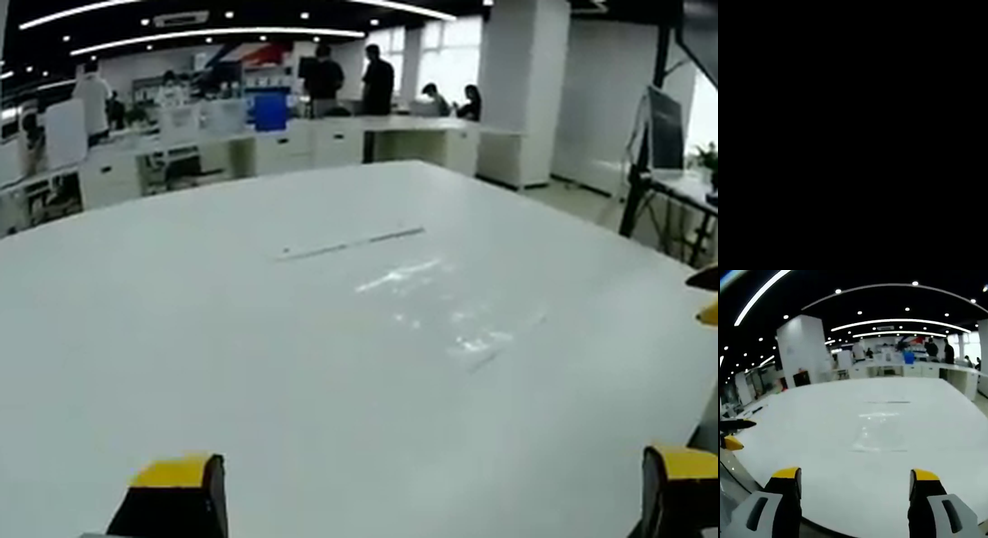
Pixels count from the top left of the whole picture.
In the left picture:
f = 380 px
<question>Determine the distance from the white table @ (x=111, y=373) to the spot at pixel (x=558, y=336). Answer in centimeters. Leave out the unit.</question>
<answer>53.8</answer>
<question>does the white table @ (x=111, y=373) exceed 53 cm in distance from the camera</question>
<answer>No</answer>
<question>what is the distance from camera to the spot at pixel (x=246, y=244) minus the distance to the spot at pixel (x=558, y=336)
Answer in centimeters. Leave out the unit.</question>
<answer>26.1</answer>
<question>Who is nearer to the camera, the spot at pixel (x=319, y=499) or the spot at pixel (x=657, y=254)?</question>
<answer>spot at pixel (x=319, y=499)</answer>
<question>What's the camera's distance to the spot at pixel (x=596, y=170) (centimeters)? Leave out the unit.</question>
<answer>429.6</answer>
